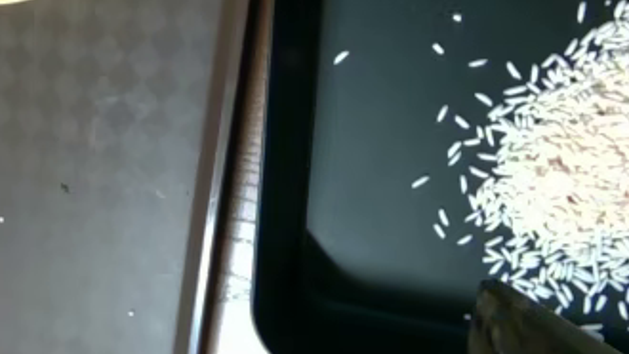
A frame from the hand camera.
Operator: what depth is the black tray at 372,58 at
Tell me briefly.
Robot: Somewhere near 23cm.
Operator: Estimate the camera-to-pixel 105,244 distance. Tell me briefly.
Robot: It's about 27cm away.
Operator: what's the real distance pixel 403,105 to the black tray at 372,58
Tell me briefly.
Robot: Straight line: 2cm.
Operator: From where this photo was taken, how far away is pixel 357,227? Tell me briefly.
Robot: Its depth is about 25cm.
